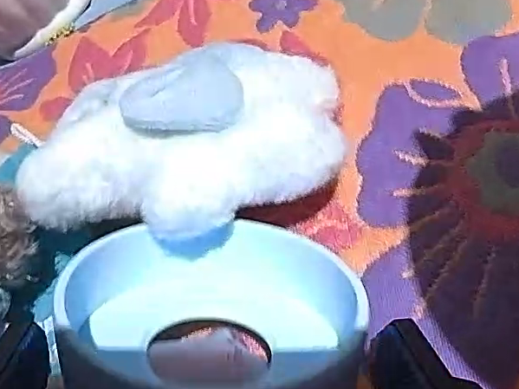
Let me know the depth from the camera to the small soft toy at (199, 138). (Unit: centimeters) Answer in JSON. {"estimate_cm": 13.3}
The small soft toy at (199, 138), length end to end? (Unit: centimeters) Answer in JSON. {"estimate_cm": 9.4}
